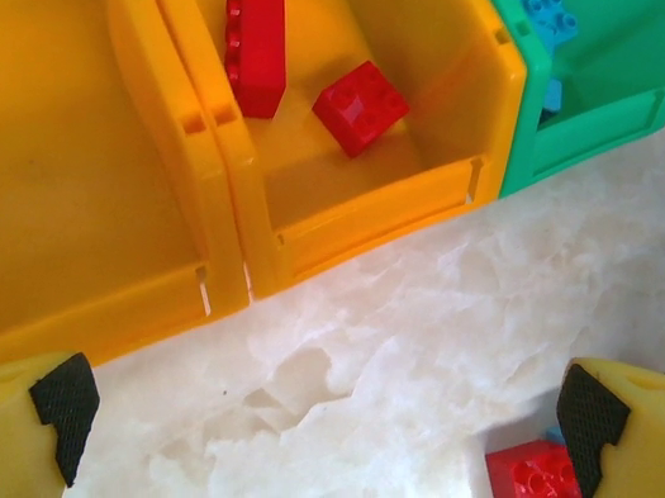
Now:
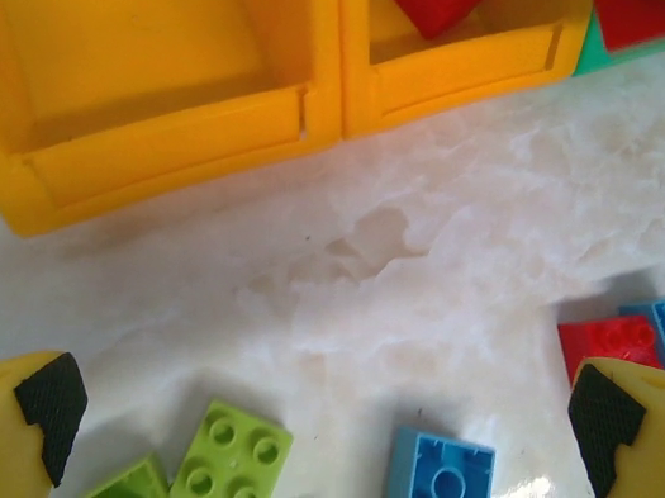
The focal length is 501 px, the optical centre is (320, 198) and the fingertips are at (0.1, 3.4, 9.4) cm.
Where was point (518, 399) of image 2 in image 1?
out of view
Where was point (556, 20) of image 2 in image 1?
[475, 155]
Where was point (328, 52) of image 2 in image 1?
[225, 237]
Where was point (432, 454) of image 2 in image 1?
out of view
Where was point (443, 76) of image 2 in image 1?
[358, 226]
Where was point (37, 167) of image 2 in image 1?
out of view
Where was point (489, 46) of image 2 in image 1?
[405, 188]
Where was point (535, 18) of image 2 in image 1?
[457, 144]
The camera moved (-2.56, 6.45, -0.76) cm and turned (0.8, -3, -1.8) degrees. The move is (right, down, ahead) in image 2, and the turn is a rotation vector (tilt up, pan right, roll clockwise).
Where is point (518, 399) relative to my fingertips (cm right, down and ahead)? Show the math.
In image 1: out of view, so can't triangulate
Depth ≈ 21.4 cm
Right of the camera ≈ 8.6 cm
Down from the camera ≈ 8.7 cm
From the fingertips = (right, down, depth) − fingertips = (8.6, 8.7, 21.4) − (0.1, 3.4, 9.4) = (8.5, 5.3, 12.0) cm
Between the fingers? no
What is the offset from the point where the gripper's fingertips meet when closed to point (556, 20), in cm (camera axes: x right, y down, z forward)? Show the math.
In image 1: (475, 155)
Lens distortion: small
Corrected for the turn = (475, 155) rotated by (-0.8, 3, 1.8) degrees = (505, 167)
Disparity in y = 167 − 20 = 147 px
Pixels from centre = 167 − 198 = -31 px
Depth = (focal length × move down − pixels from centre × move ahead) / disparity = (501 × 6.45 − (-31) × (-0.76)) / 147 = (3231.45 − 23.56) / 147 = 3207.89 / 147 = 21.8 cm
Right of the camera = (x − centre x) × depth / focal length = (556 − 320) × 21.8 / 501 = 10.3 cm
Down from the camera = (y − centre y) × depth / focal length = (20 − 198) × 21.8 / 501 = -7.7 cm
From the fingertips = (right, down, depth) − fingertips = (10.3, -7.7, 21.8) − (0.1, 3.4, 9.4) = (10.2, -11.1, 12.4) cm
Between the fingers? no
